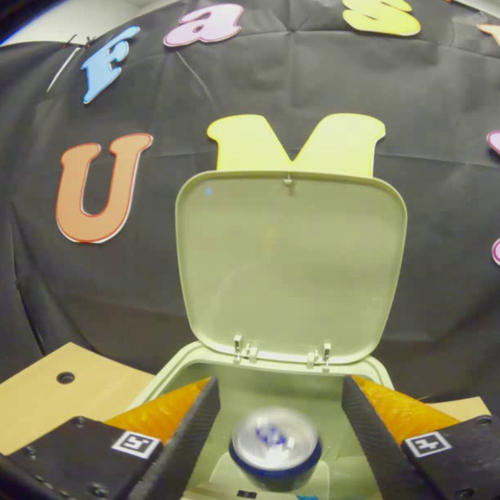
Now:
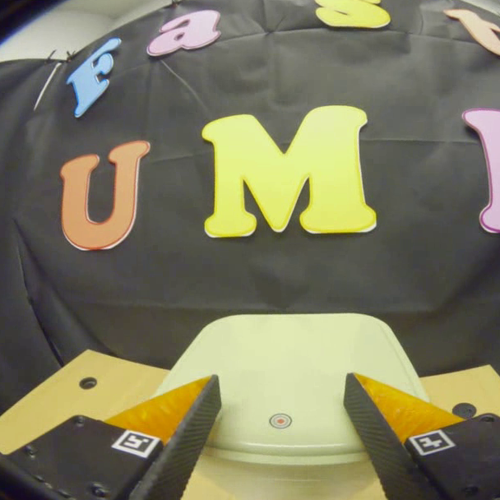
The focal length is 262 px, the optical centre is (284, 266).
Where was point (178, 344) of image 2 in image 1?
[163, 348]
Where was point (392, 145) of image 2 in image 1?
[409, 162]
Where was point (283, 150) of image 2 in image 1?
[291, 157]
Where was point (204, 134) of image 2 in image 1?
[209, 132]
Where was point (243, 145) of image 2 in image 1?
[249, 147]
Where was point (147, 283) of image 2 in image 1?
[135, 283]
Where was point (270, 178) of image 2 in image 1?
hidden
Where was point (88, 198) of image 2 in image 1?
[84, 188]
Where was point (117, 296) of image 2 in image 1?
[103, 293]
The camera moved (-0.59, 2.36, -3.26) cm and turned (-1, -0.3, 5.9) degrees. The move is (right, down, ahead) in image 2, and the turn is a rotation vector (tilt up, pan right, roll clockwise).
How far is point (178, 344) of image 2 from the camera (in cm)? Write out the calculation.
Match in image 1: (163, 348)
Lens distortion: too large to triangulate
Depth by eye ≈ 57.3 cm
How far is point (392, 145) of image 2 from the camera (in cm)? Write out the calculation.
Match in image 1: (409, 162)
Lens distortion: too large to triangulate
Depth by eye ≈ 41.2 cm
